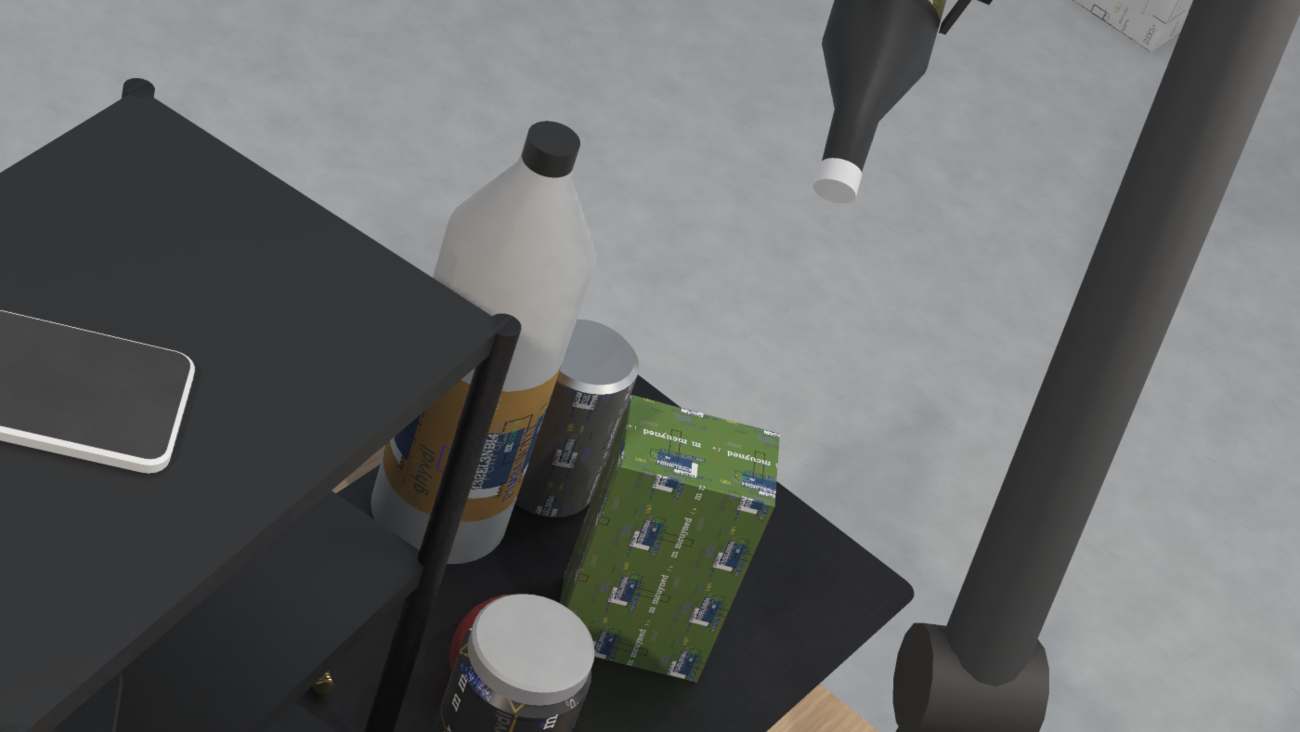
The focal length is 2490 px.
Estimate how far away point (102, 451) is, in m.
1.05
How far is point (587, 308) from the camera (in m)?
3.19
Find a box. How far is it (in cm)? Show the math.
Position in the image: (669, 535)
Edges: (588, 509), (746, 567)
Span in the image = √((746 − 588)² + (567 − 509)²) = 168 px
True span ≈ 10.2 cm
Depth = focal length × true span / span in the image = 2490 × 10.2 / 168 = 151.2 cm
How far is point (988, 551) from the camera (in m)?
1.35
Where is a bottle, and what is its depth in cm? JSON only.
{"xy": [869, 78], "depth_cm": 170.3}
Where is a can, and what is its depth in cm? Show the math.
Position in the image: (579, 422)
Edges: (549, 517), (612, 330)
Span in the image = √((612 − 549)² + (517 − 330)²) = 197 px
True span ≈ 13.1 cm
Depth = focal length × true span / span in the image = 2490 × 13.1 / 197 = 165.6 cm
